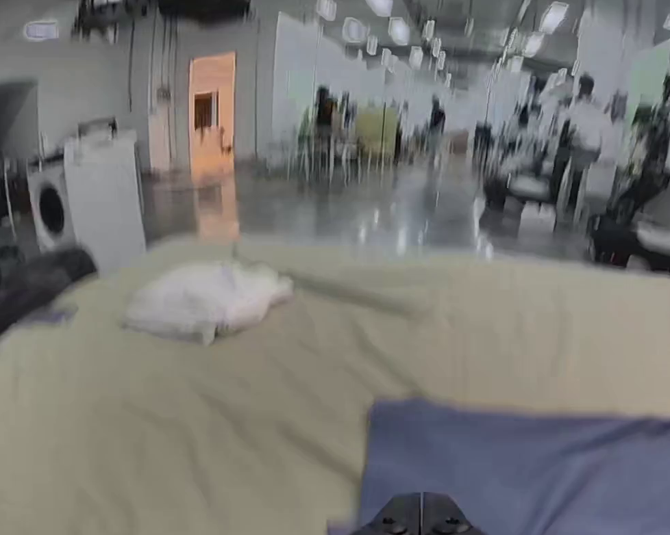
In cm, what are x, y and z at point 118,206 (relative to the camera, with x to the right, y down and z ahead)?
(-138.0, -42.4, 226.1)

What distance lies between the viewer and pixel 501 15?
18.614ft

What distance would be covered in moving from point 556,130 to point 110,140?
12.429 ft

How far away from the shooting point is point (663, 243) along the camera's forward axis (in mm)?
1932

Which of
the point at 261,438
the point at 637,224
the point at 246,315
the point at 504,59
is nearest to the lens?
the point at 261,438

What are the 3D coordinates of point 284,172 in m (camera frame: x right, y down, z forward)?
(-0.858, -1.571, 6.349)

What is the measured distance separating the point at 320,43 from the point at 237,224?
4599mm

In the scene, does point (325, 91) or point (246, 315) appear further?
point (325, 91)

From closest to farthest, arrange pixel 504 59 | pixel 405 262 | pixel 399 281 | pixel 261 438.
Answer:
pixel 261 438
pixel 399 281
pixel 405 262
pixel 504 59

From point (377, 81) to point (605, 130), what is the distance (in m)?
3.786

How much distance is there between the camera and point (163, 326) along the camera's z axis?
1.964ft

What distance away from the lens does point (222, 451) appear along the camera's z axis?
13.96 inches

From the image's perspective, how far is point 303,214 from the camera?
3617mm

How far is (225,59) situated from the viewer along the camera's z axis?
6.333 metres

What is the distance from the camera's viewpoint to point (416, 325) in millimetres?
584

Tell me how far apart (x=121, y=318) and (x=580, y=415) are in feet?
2.416

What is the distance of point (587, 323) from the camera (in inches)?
22.74

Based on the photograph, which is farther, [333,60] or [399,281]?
[333,60]

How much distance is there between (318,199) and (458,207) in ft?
4.906

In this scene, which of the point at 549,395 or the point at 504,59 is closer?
the point at 549,395

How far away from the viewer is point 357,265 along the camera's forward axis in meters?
0.847

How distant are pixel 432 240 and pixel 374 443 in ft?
8.409

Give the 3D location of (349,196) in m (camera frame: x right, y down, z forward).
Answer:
(0.147, -0.803, 4.349)
